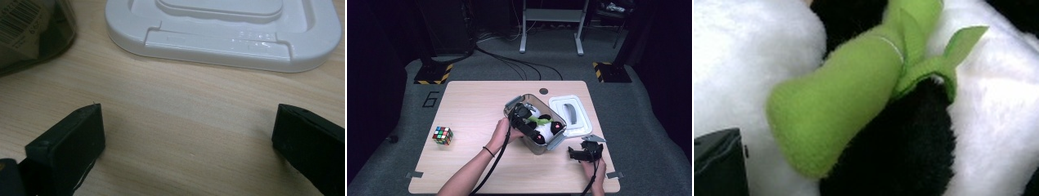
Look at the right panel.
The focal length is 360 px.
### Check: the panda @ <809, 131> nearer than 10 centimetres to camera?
yes

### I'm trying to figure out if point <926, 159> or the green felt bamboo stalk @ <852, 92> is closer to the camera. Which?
the green felt bamboo stalk @ <852, 92>

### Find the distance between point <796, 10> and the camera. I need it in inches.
5.0 inches

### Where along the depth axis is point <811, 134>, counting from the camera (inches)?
2.8 inches

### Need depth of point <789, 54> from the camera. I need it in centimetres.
11.1 centimetres

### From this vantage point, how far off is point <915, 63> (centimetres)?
9.7 centimetres

